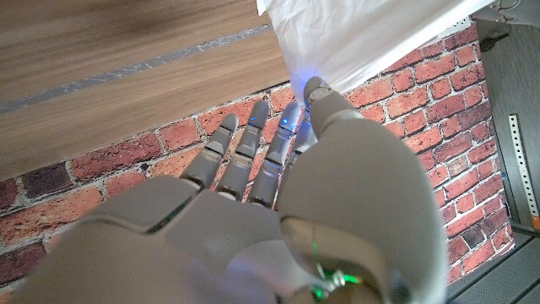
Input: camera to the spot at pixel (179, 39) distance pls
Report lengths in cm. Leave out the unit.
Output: 20.7
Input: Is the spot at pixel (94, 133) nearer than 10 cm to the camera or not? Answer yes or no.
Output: no
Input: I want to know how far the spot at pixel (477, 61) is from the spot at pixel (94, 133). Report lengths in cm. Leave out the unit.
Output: 118.9
